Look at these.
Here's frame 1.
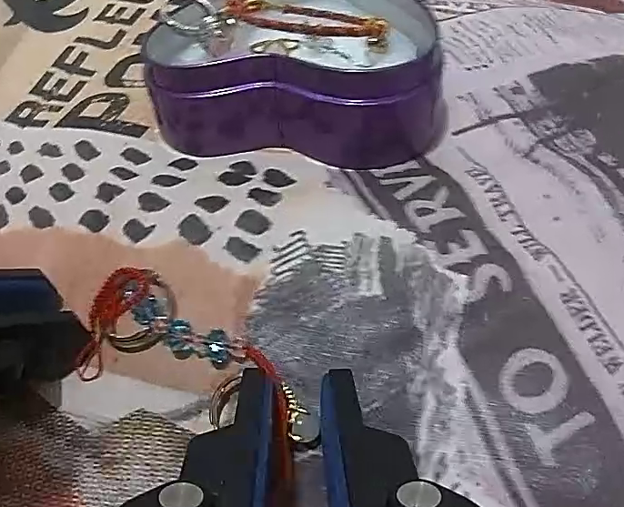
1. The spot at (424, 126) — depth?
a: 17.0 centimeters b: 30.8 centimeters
a: 17.0 centimeters
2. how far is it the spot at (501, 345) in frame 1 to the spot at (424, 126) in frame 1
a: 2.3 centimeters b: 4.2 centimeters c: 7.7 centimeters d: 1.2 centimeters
c: 7.7 centimeters
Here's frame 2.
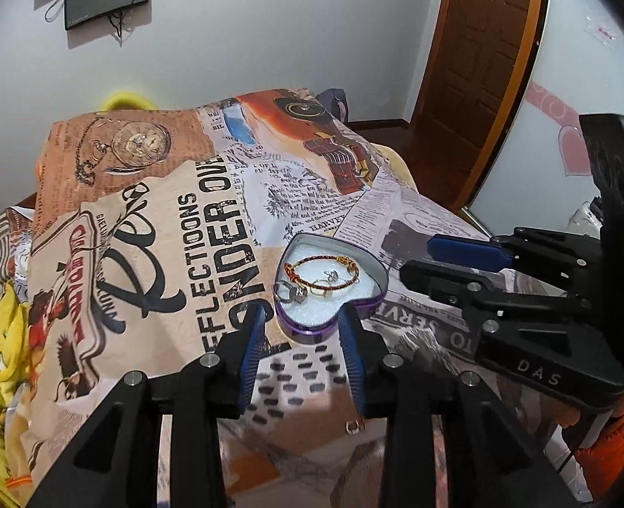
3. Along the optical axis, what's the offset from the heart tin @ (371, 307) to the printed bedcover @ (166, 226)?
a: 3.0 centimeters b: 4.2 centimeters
b: 4.2 centimeters
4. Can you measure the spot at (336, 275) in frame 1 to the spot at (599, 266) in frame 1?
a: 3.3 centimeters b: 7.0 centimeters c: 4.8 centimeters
b: 7.0 centimeters
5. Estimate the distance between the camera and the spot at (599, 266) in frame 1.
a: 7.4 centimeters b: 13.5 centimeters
b: 13.5 centimeters
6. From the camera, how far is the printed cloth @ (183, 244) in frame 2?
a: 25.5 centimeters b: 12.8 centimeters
a: 25.5 centimeters
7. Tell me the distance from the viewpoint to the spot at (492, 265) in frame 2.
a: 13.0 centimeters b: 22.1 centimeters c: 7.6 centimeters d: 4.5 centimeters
a: 13.0 centimeters
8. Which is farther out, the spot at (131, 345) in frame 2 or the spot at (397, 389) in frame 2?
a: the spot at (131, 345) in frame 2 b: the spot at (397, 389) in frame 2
a: the spot at (131, 345) in frame 2
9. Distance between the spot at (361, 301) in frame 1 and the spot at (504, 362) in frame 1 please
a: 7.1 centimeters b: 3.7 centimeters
b: 3.7 centimeters
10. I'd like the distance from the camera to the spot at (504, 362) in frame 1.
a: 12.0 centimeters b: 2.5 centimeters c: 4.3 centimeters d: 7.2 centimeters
a: 12.0 centimeters
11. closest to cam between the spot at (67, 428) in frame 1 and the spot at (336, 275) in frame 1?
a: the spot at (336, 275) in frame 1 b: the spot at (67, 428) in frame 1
b: the spot at (67, 428) in frame 1
